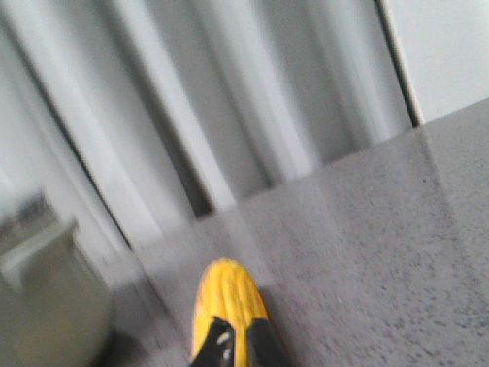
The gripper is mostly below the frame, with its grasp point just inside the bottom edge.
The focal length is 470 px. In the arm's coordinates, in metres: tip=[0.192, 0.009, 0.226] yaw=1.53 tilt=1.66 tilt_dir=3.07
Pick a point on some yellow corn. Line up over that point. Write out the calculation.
Yellow corn: pixel (228, 295)
Where the gripper would land: below the picture
Gap right in the picture ≈ -0.030 m
Gap up in the picture ≈ 0.179 m
Picture right, in the arm's axes = (cos(yaw), sin(yaw)) = (cos(1.53), sin(1.53)) = (0.041, 0.999)
Picture up, in the arm's axes = (-sin(yaw), cos(yaw)) = (-0.999, 0.041)
Move = gap right × picture right + gap up × picture up = -0.030 × (0.041, 0.999) + 0.179 × (-0.999, 0.041) = (-0.180, -0.023) m
Target = tip + move = (0.192, 0.009) + (-0.180, -0.023) = (0.012, -0.014) m
Length of the move = √((-0.180)² + (-0.023)²) = 0.181 m
Lined up already (within 0.02 m)? 0.181 ≥ 0.02, so no
